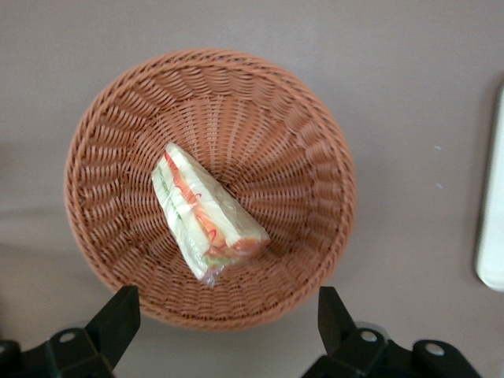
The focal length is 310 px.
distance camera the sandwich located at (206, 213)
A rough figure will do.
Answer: 0.26 meters
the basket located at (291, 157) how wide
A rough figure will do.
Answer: 0.29 meters
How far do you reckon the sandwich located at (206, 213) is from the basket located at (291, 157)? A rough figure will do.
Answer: 0.13 meters
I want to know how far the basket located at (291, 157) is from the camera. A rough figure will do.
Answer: 0.34 meters
